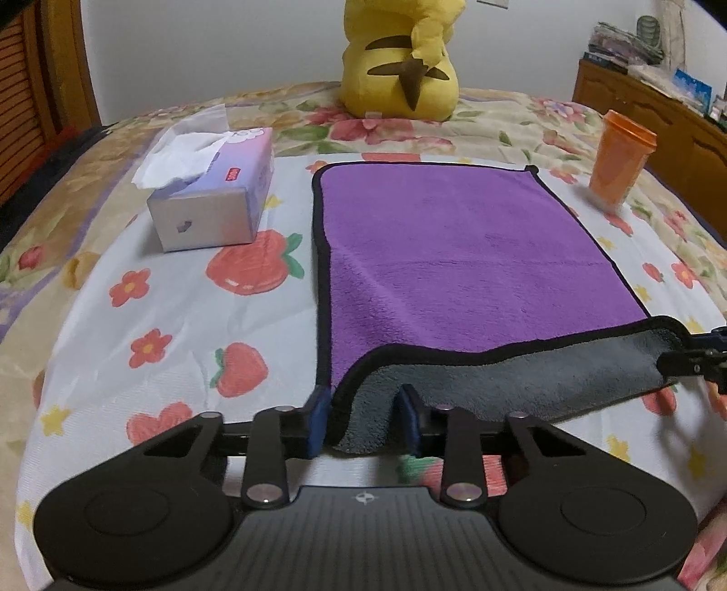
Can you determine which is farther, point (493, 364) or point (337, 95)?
point (337, 95)

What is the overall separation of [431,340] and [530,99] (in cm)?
99.3

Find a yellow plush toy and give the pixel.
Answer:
(399, 58)

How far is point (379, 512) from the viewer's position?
5.5cm

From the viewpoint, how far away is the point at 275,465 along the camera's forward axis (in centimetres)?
7.0

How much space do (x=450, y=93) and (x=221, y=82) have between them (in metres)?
1.27

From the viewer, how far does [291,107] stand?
0.64m

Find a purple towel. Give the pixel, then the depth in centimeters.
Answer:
[458, 254], 27.0 centimeters

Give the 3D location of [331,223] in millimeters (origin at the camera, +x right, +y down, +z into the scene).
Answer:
(-32, -80, 289)

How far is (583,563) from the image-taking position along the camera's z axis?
34 millimetres

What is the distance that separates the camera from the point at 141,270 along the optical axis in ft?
0.82

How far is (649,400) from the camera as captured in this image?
0.18 metres

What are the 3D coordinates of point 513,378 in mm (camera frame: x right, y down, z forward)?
(81, 35, 173)

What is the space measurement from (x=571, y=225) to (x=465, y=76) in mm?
1527

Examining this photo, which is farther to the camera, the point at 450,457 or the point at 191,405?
the point at 191,405

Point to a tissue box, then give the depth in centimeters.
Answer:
[213,205], 24.1 centimeters

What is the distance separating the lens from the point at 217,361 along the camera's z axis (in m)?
0.20

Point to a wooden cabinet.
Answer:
(659, 117)

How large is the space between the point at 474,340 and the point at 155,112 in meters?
0.93

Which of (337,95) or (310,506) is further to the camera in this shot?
(337,95)

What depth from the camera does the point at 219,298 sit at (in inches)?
9.14
